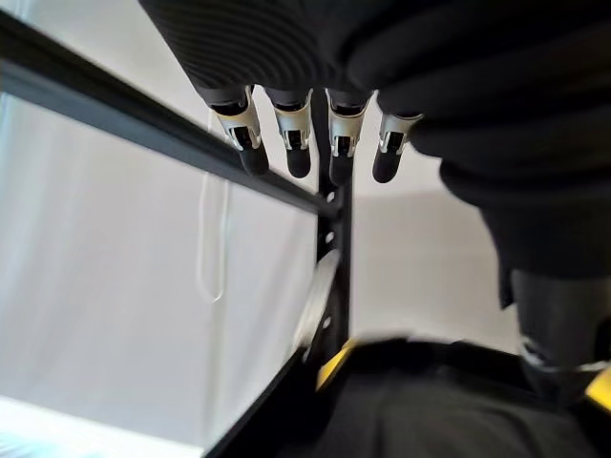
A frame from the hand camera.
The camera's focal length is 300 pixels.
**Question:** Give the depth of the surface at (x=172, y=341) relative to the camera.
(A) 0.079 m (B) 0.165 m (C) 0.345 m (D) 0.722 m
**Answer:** D

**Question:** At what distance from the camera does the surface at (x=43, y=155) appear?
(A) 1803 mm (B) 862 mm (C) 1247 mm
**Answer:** B

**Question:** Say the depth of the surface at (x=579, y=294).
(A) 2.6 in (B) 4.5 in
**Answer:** A

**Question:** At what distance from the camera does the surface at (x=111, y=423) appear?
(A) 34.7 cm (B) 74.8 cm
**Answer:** B

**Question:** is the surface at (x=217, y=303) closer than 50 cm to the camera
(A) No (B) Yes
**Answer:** A

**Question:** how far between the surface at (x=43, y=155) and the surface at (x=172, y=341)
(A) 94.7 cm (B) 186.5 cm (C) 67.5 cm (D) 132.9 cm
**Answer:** C

